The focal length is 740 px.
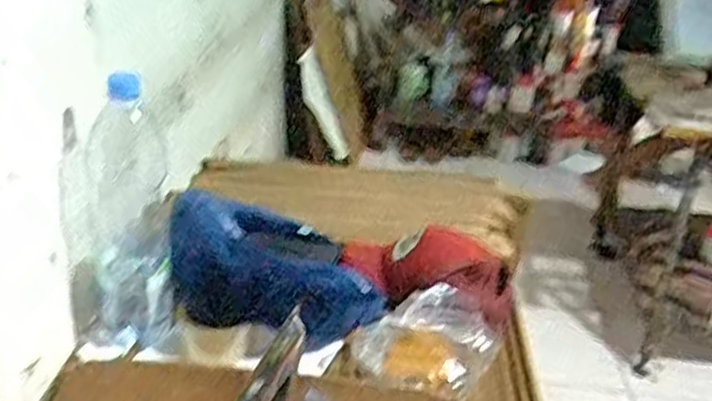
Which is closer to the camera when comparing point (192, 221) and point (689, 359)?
point (192, 221)

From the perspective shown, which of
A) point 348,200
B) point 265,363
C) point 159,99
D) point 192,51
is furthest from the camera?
point 192,51

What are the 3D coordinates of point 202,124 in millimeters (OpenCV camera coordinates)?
(-435, -217, 2104)

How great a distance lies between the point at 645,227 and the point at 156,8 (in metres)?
1.721

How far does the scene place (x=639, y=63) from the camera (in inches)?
82.28

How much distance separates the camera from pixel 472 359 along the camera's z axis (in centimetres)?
90.9

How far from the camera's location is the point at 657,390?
7.063 feet

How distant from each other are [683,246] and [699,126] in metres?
0.463

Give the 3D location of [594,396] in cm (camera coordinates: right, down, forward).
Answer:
(66.3, 54.6, 206.2)

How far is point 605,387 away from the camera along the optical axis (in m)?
2.122

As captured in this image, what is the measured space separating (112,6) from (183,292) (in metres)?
0.900

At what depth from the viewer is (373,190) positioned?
1.402 m

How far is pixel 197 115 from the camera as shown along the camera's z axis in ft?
7.001

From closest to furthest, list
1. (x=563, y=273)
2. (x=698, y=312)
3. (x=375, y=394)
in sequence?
(x=375, y=394) → (x=698, y=312) → (x=563, y=273)

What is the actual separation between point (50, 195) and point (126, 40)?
0.938 meters

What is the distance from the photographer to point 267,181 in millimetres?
1444

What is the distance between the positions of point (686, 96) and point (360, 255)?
4.557ft

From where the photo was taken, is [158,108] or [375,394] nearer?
[375,394]

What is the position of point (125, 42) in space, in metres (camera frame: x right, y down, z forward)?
(-0.511, -0.350, 1.643)

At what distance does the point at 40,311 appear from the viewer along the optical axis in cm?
81.0

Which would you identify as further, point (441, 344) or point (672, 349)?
point (672, 349)

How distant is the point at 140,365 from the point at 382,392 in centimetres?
28.2

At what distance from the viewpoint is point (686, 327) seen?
2.146 meters
